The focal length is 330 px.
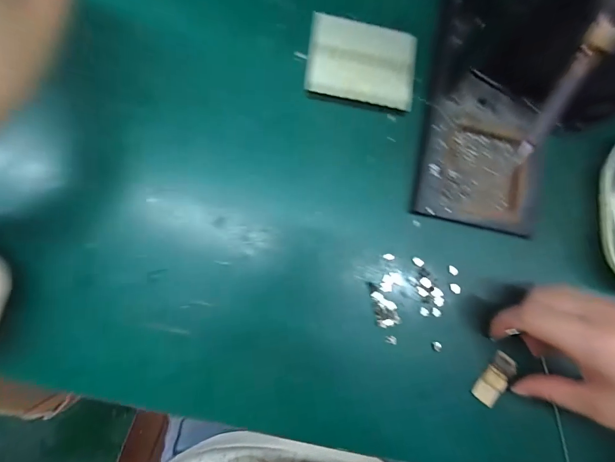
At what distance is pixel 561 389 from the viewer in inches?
8.20

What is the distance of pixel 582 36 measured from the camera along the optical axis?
0.137m

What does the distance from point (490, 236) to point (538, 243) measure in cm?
4.7

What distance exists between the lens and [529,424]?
0.802ft

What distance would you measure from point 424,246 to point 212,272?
0.171m

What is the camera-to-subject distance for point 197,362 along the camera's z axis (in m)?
0.256

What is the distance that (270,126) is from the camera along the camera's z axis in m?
0.286

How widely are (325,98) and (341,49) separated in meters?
0.040

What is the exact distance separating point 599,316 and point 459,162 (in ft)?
0.457

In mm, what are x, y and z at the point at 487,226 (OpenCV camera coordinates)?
(139, -4, 247)

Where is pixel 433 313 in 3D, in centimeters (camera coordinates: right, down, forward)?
(9.6, 6.3, 24.5)

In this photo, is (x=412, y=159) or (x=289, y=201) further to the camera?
(x=289, y=201)

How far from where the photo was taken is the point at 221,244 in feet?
0.922

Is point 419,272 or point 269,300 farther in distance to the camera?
point 269,300

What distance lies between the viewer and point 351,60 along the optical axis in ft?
0.849

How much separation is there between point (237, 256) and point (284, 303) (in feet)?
0.183

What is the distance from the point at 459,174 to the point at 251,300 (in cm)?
19.8

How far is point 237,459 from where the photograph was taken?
31.7 centimetres

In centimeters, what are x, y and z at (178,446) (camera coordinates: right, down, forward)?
(-14.5, 24.3, 38.1)

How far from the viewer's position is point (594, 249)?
10.53 inches

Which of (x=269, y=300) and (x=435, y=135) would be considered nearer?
(x=435, y=135)
